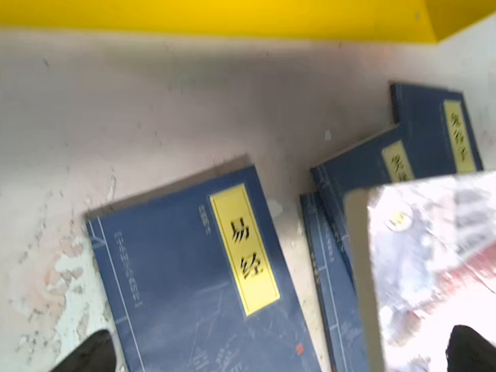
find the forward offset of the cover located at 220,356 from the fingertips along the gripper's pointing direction Still 9.0 centimetres.
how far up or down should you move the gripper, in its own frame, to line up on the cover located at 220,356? The gripper should go 15.3 centimetres down.
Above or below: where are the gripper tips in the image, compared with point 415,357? In the image, the gripper tips are above point 415,357.
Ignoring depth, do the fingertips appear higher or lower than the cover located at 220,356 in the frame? The fingertips are higher in the frame.
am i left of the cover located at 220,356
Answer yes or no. No
